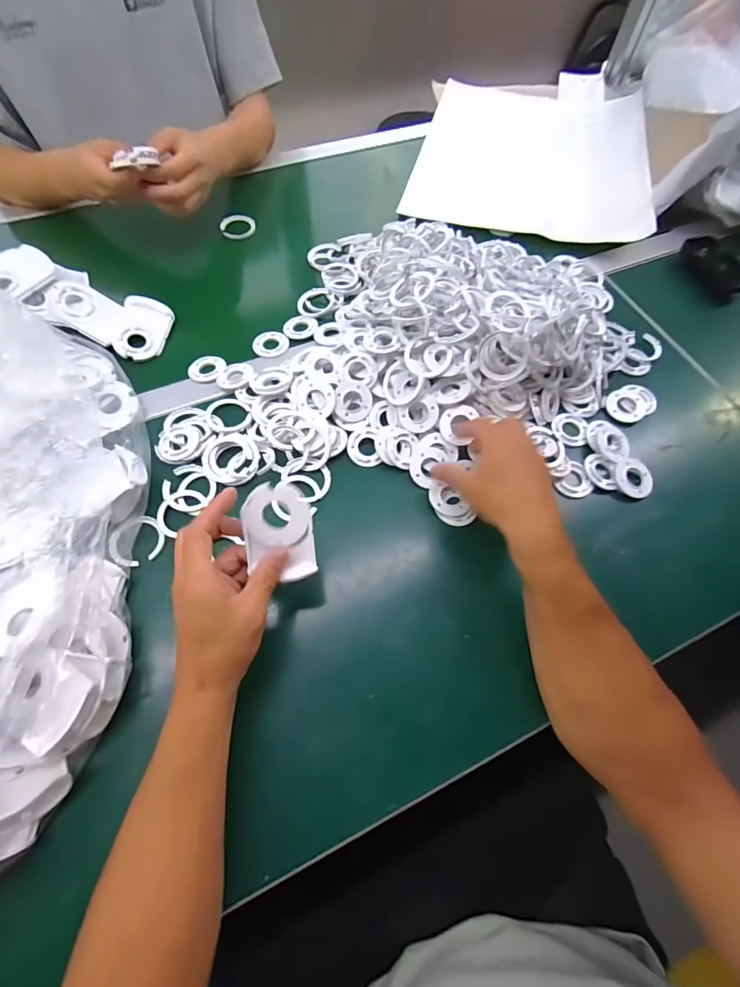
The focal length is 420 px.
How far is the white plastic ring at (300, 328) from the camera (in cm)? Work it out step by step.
Edges: (283, 328), (318, 328)
Real span ≈ 4.6 cm
Span in the image = 318 − 283 = 35 px
Depth = focal length × real span ÷ span in the image = 420 × 4.6 ÷ 35 = 55.2 cm
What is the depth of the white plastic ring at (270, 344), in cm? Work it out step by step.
Edges: (252, 344), (289, 344)
Real span ≈ 4.7 cm
Span in the image = 289 − 252 = 37 px
Depth = focal length × real span ÷ span in the image = 420 × 4.7 ÷ 37 = 53.4 cm
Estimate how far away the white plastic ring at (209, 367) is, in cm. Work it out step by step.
Edges: (188, 369), (225, 369)
Real span ≈ 4.6 cm
Span in the image = 225 − 188 = 37 px
Depth = focal length × real span ÷ span in the image = 420 × 4.6 ÷ 37 = 52.2 cm
